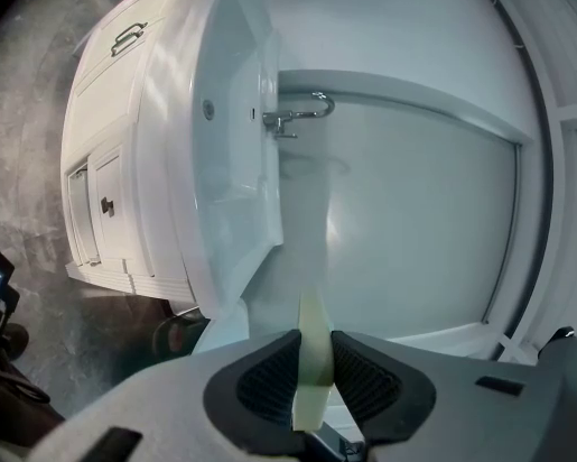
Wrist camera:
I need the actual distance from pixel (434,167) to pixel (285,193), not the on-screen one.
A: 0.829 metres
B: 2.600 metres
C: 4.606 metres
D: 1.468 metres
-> A
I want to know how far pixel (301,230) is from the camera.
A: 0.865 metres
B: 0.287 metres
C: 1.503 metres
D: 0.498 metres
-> A
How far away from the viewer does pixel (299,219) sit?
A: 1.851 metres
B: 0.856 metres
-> B
